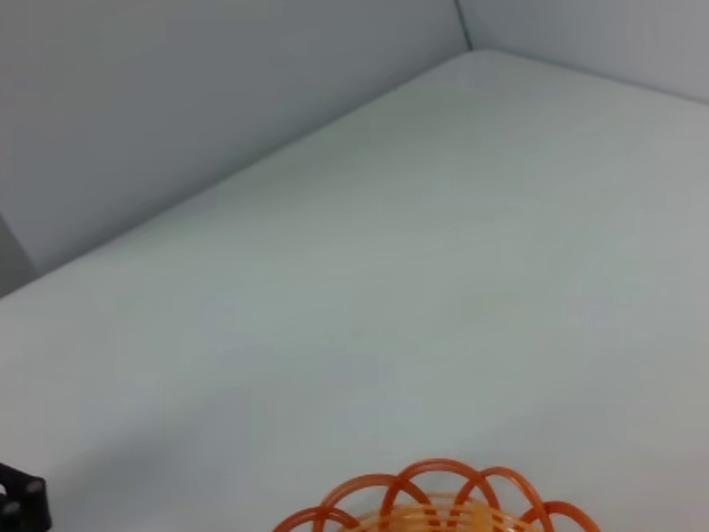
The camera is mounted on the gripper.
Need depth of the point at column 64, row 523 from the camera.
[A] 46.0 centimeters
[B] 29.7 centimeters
A
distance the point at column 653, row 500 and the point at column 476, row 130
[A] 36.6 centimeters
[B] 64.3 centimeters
A
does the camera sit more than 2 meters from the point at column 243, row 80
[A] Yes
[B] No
B
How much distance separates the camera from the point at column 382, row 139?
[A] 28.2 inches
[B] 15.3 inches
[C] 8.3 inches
A
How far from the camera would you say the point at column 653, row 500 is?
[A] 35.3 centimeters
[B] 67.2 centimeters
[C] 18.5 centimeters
A
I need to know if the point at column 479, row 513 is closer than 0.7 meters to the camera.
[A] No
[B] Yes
B
